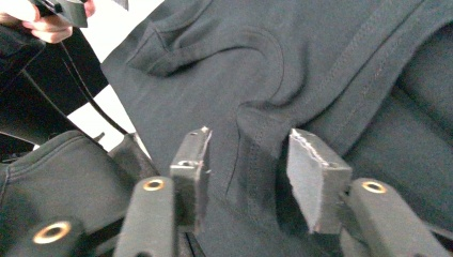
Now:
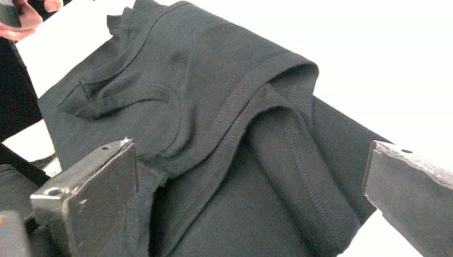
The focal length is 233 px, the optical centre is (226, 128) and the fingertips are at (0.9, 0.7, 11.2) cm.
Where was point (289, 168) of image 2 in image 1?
out of view
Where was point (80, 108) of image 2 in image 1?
[155, 61]
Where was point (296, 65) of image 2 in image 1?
out of view
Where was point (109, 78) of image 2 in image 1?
[185, 26]
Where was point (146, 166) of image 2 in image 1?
[262, 111]
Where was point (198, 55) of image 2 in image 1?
out of view
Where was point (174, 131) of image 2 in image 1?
[276, 77]
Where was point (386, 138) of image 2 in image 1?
out of view
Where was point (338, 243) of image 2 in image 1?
out of view
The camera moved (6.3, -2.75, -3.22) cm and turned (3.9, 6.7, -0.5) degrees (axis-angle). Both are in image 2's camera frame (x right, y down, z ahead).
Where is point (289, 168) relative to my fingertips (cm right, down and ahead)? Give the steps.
Same point in image 1: out of view, so can't triangulate
Estimated depth ≈ 15.1 cm
Right of the camera = (x - centre x) * depth / focal length = (289 - 226) * 15.1 / 233 = 4.1 cm
Down from the camera = (y - centre y) * depth / focal length = (168 - 128) * 15.1 / 233 = 2.6 cm
Offset = (right, down, depth) - fingertips = (4.1, 2.6, 15.1) - (0.9, 0.7, 11.2) = (3.2, 1.9, 3.9) cm
Between the fingers? no
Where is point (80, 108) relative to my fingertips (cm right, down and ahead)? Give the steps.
Same point in image 1: (155, 61)
Lens distortion: small
With the camera's turn undone = (155, 61) rotated by (-3.9, -6.7, 0.5) degrees = (126, 75)
Shift in x = 126 - 80 = 46 px
Pixels from centre = 126 - 226 = -100 px
Depth = (focal length * move right - pixels from centre * move ahead) / shift = (233 * 6.3 - (-100) * (-3.22)) / 46 = (1467.9 - 322) / 46 = 1145.9 / 46 = 24.9 cm
Right of the camera = (x - centre x) * depth / focal length = (80 - 226) * 24.9 / 233 = -15.6 cm
Down from the camera = (y - centre y) * depth / focal length = (108 - 128) * 24.9 / 233 = -2.1 cm
Offset = (right, down, depth) - fingertips = (-15.6, -2.1, 24.9) - (0.9, 0.7, 11.2) = (-16.5, -2.8, 13.7) cm
Between the fingers? no
